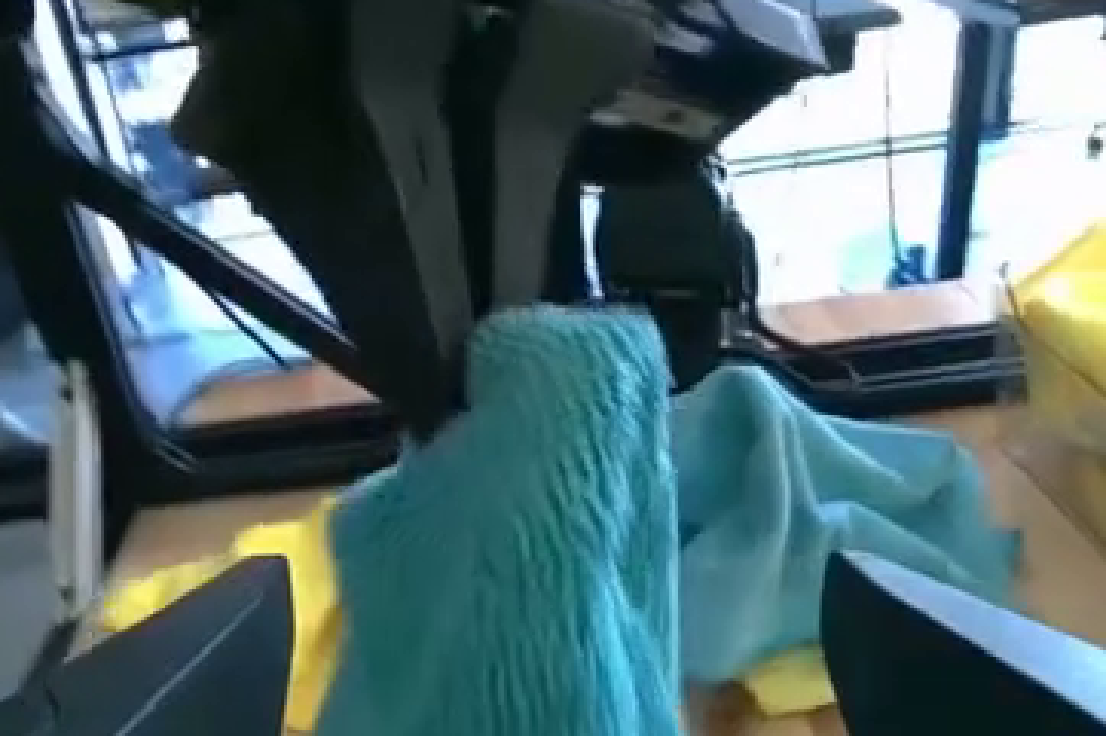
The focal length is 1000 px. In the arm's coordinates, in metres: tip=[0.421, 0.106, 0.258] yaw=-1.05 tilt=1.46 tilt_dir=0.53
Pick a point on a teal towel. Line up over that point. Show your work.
Teal towel: at (533, 636)
Going straight down, the gripper lands at: (589, 732)
Error right in the image ≈ -0.005 m
Error up in the image ≈ 0.009 m
Image right, in the arm's axes = (cos(yaw), sin(yaw)) = (cos(-1.05), sin(-1.05)) = (0.498, -0.867)
Image up, in the arm's axes = (-sin(yaw), cos(yaw)) = (0.867, 0.498)
Move = error right × image right + error up × image up = -0.005 × (0.498, -0.867) + 0.009 × (0.867, 0.498) = (0.005, 0.009) m
New position = tip + move = (0.421, 0.106) + (0.005, 0.009) = (0.426, 0.115) m
Length of the move = √(0.005² + 0.009²) = 0.010 m
Lined up before moving (within 0.02 m)? 0.010 < 0.02, so yes
